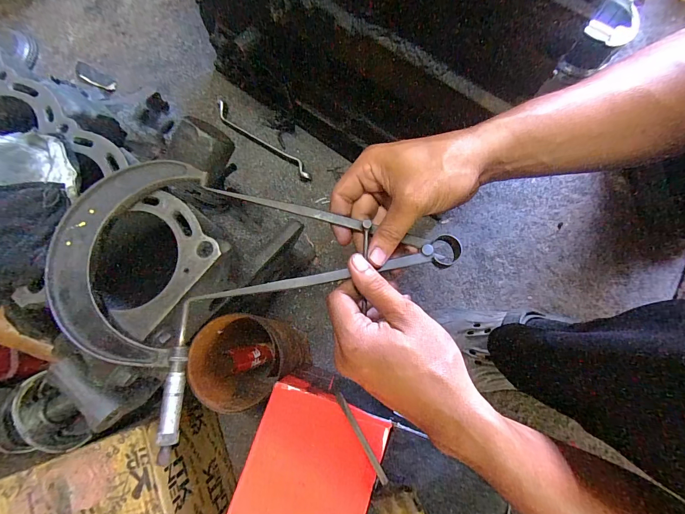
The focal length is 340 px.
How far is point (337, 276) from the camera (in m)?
0.276
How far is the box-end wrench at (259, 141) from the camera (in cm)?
61.1
